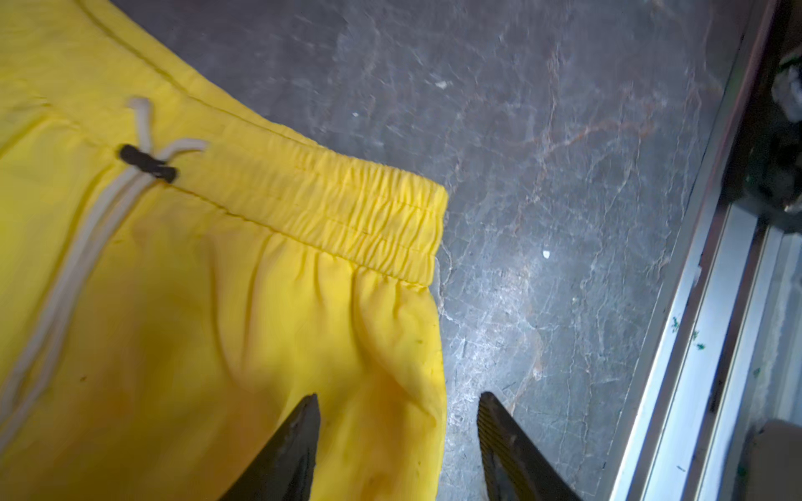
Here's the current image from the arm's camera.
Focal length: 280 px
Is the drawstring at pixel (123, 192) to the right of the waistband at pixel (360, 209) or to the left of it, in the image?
left
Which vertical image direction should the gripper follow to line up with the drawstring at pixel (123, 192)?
up
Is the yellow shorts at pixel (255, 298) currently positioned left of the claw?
Yes
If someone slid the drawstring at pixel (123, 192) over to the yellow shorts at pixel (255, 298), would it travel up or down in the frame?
down
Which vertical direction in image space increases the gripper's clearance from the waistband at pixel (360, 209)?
down
